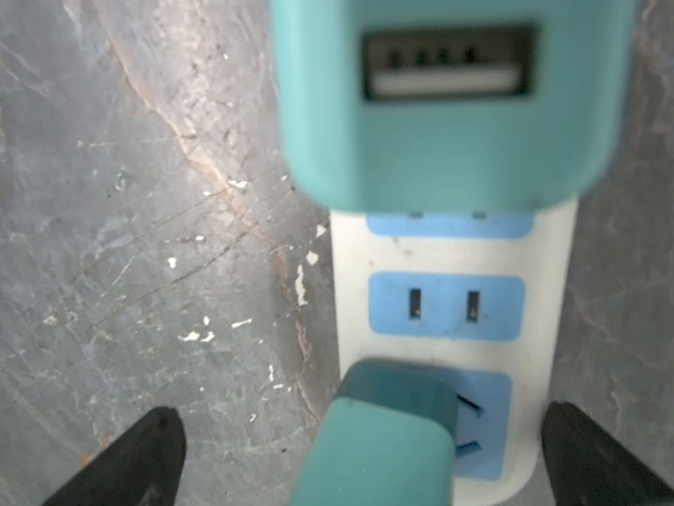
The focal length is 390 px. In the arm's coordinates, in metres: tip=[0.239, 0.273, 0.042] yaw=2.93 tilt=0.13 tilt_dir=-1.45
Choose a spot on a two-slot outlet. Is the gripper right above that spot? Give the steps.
Two-slot outlet: pixel (421, 304)
Going straight down, the gripper lands at: (361, 329)
Offset right in the picture ≈ 0.014 m
Offset up in the picture ≈ 0.030 m
Picture right, in the arm's axes = (cos(yaw), sin(yaw)) = (cos(2.93), sin(2.93)) = (-0.978, 0.210)
Picture up, in the arm's axes = (-sin(yaw), cos(yaw)) = (-0.210, -0.978)
Move = offset right × picture right + offset up × picture up = 0.014 × (-0.978, 0.210) + 0.030 × (-0.210, -0.978) = (-0.020, -0.026) m
Goal = tip + move = (0.239, 0.273) + (-0.020, -0.026) = (0.219, 0.247) m
Length of the move = √((-0.020)² + (-0.026)²) = 0.033 m
Lined up (within 0.02 m)? 0.033 ≥ 0.02, so no
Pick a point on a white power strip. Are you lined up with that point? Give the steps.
White power strip: pixel (479, 258)
Going straight down, the gripper lands at: (361, 329)
Offset right in the picture ≈ 0.026 m
Offset up in the picture ≈ 0.041 m
Picture right, in the arm's axes = (cos(yaw), sin(yaw)) = (cos(2.93), sin(2.93)) = (-0.978, 0.210)
Picture up, in the arm's axes = (-sin(yaw), cos(yaw)) = (-0.210, -0.978)
Move = offset right × picture right + offset up × picture up = 0.026 × (-0.978, 0.210) + 0.041 × (-0.210, -0.978) = (-0.034, -0.035) m
Goal = tip + move = (0.239, 0.273) + (-0.034, -0.035) = (0.205, 0.238) m
Length of the move = √((-0.034)² + (-0.035)²) = 0.049 m
Lined up (within 0.02 m)? 0.049 ≥ 0.02, so no
